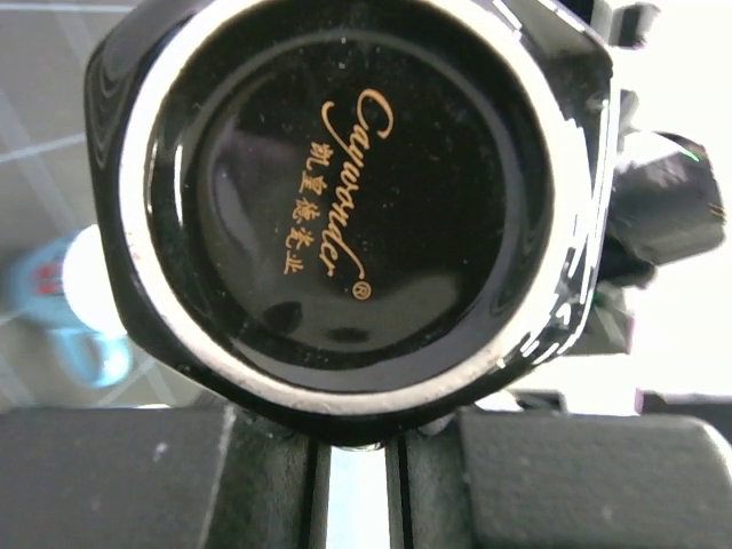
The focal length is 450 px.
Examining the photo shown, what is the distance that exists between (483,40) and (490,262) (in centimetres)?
3.7

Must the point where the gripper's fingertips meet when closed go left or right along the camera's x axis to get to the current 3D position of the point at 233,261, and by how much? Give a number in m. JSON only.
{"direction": "left", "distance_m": 0.021}

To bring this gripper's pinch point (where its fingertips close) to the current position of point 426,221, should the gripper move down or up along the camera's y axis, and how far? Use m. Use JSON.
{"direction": "up", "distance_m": 0.029}

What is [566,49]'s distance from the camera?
0.07 meters

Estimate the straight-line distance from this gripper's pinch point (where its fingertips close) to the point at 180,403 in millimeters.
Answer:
401

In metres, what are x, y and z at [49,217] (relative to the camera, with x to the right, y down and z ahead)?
(-0.268, -0.050, 0.375)

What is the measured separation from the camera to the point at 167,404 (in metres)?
0.47

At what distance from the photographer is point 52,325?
365mm

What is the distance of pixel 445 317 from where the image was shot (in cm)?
8.3

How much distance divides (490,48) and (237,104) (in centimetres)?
4.3

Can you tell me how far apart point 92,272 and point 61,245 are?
40mm

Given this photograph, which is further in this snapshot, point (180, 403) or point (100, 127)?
point (180, 403)

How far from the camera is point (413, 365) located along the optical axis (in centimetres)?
7.8

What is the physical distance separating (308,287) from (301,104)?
0.03 metres

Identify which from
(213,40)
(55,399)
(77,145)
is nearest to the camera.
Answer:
(213,40)

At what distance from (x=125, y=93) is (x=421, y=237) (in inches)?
2.16

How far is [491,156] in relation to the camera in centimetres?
8.0

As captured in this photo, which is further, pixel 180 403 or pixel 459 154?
pixel 180 403

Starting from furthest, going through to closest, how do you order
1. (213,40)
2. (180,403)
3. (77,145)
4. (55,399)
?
(180,403) > (77,145) > (55,399) > (213,40)

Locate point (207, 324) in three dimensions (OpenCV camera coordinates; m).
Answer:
(-0.028, 0.008, 0.077)

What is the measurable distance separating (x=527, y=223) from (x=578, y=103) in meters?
0.02

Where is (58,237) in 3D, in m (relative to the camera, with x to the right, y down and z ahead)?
(-0.264, -0.034, 0.380)

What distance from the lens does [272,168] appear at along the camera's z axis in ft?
0.27

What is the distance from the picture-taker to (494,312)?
7.9cm

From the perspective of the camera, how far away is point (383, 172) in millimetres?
82

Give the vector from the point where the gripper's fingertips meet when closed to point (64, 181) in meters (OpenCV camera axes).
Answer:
(-0.262, -0.102, 0.240)

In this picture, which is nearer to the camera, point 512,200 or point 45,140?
point 512,200
